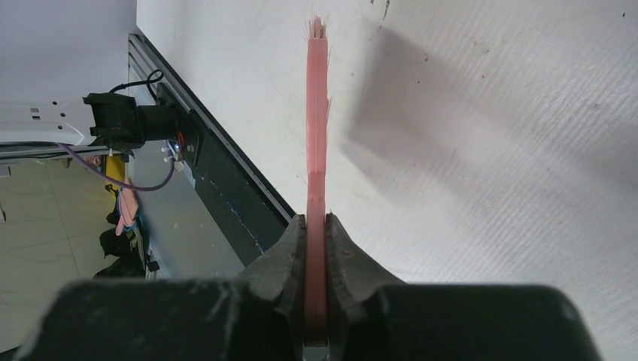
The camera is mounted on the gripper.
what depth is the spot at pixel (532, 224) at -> ~20.5 cm
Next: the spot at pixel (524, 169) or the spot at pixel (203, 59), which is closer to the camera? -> the spot at pixel (524, 169)
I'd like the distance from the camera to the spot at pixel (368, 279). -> ~7.5 cm
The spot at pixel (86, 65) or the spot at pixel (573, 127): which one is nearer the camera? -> the spot at pixel (573, 127)
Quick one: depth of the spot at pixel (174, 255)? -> ~75.2 cm
